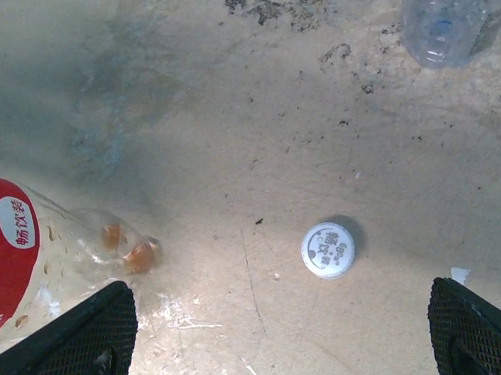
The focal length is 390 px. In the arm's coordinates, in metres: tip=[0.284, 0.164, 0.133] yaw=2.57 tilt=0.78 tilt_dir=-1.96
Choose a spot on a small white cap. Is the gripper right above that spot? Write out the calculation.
Small white cap: at (328, 249)
Going straight down, the gripper lands at: (325, 289)
Error right in the picture ≈ 0.003 m
Error up in the picture ≈ 0.021 m
Picture right, in the arm's axes = (cos(yaw), sin(yaw)) = (cos(2.57), sin(2.57)) = (-0.841, 0.541)
Picture up, in the arm's axes = (-sin(yaw), cos(yaw)) = (-0.541, -0.841)
Move = error right * picture right + error up * picture up = 0.003 * (-0.841, 0.541) + 0.021 * (-0.541, -0.841) = (-0.014, -0.016) m
New position = tip + move = (0.284, 0.164) + (-0.014, -0.016) = (0.270, 0.148) m
Length of the move = sqrt((-0.014)^2 + (-0.016)^2) = 0.021 m
Lined up (within 0.02 m)? 0.021 >= 0.02, so no
